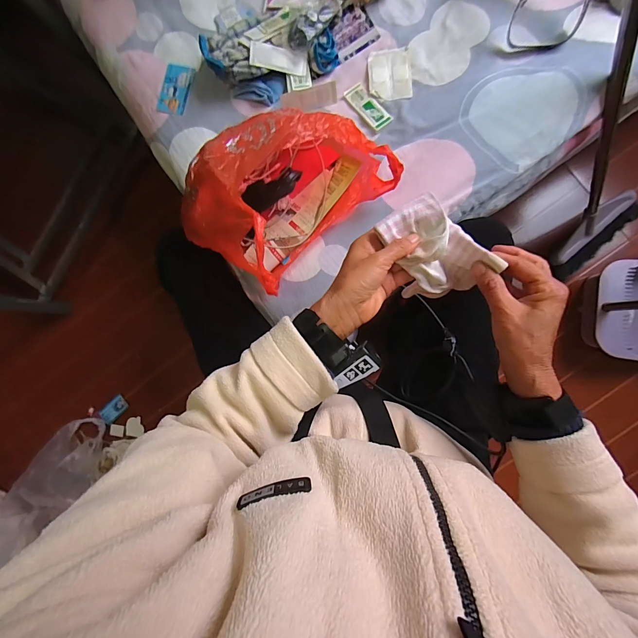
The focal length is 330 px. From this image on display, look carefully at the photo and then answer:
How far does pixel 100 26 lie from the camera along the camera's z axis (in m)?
0.57

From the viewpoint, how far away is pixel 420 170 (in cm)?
48.1

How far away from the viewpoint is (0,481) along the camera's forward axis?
0.93m

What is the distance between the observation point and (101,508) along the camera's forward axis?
0.19 m

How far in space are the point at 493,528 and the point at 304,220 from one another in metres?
0.43

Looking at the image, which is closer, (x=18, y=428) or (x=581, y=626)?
(x=581, y=626)

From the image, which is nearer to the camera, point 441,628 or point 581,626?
point 441,628

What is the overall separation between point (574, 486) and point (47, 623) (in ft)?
1.20

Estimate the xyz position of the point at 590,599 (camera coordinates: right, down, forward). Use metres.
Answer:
(0.132, 0.136, 0.158)

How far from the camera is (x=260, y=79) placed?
0.52 meters

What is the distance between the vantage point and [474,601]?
0.14m

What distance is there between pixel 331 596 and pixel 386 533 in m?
0.04

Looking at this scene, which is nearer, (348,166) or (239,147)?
(239,147)

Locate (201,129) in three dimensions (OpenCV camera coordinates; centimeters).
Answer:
(-19.9, -32.1, 54.9)

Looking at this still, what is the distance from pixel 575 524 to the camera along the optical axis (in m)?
0.29

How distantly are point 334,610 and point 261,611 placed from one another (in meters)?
0.03

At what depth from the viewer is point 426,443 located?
355 millimetres

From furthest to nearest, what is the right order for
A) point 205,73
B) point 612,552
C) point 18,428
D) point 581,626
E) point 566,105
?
point 18,428 → point 205,73 → point 566,105 → point 612,552 → point 581,626

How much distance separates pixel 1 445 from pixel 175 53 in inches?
44.68

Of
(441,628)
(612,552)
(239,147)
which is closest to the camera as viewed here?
(441,628)

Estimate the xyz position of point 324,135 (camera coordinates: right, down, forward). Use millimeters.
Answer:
(7, -228, 404)

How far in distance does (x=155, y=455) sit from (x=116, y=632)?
14.5 cm

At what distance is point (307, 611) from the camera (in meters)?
0.13
